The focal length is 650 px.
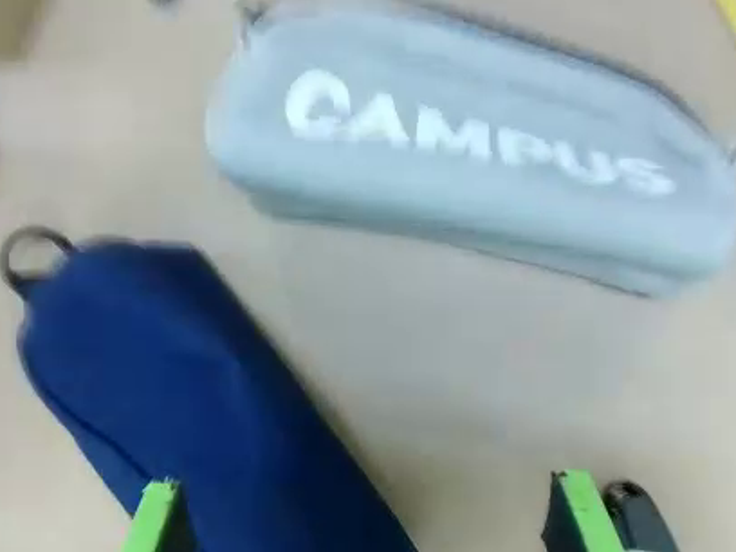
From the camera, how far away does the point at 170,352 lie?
23.4 centimetres

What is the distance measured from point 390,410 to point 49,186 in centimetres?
21.3

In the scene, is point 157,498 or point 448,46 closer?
point 157,498

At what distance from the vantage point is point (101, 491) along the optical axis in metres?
0.305

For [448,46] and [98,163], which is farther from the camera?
[98,163]

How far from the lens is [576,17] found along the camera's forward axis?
0.299 metres

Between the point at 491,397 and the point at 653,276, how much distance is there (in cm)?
9.3

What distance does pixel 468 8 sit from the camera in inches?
11.97

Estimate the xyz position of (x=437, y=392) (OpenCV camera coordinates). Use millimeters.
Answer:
(32, 53, 293)

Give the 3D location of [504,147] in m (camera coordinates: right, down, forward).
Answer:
(0.050, -0.048, 0.233)

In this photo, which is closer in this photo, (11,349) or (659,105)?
(659,105)

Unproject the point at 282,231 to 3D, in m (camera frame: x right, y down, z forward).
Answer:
(-0.040, -0.021, 0.304)

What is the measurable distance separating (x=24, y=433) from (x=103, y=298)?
0.137 meters

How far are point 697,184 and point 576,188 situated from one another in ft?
0.184

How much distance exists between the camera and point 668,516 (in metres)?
0.281

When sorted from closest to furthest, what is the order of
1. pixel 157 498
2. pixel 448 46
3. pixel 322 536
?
1. pixel 157 498
2. pixel 322 536
3. pixel 448 46

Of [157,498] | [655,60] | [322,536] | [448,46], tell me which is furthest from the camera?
[655,60]

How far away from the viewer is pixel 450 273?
0.971ft

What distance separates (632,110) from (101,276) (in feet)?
0.754

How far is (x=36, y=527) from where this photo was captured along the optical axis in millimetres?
308

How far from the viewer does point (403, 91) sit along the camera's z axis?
0.249 meters

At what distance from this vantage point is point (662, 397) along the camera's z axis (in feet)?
0.932

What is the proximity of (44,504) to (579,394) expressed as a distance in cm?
28.5
